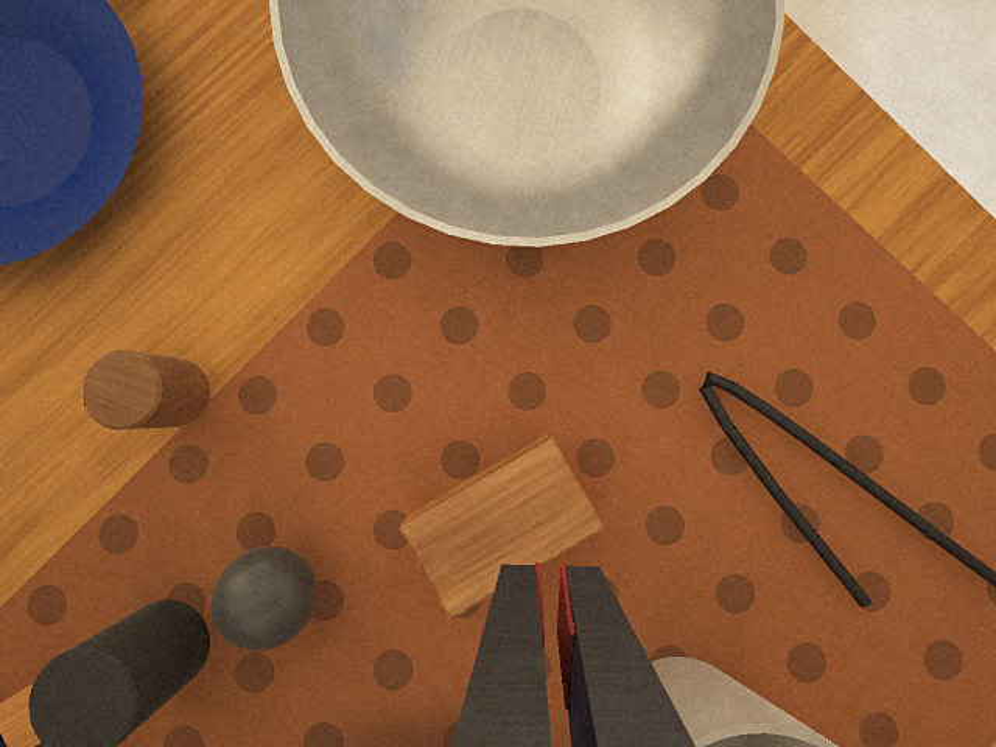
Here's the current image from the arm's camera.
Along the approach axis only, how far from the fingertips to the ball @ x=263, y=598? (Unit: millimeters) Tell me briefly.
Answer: It's 75 mm.
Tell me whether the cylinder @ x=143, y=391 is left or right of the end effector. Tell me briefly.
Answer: Hmm, left.
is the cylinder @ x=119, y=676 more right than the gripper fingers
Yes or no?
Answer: no
